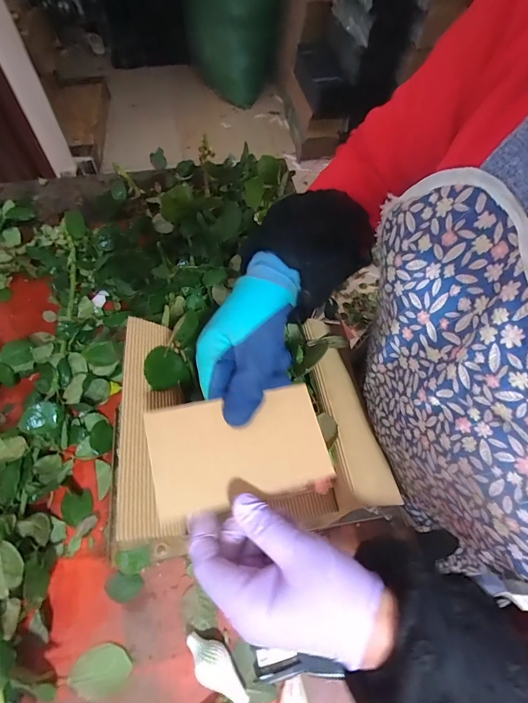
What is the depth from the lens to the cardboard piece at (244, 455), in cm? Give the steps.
Edge pixels: (150, 471), (322, 435)
Physical size across the view ≈ 13.8 cm
Size in the image = √((322 − 150)² + (471 − 435)²) = 176 px
Focal length ≈ 360 px
Distance from the camera = focal length × physical size / size in the image = 360 × 13.8 / 176 = 28.2 cm
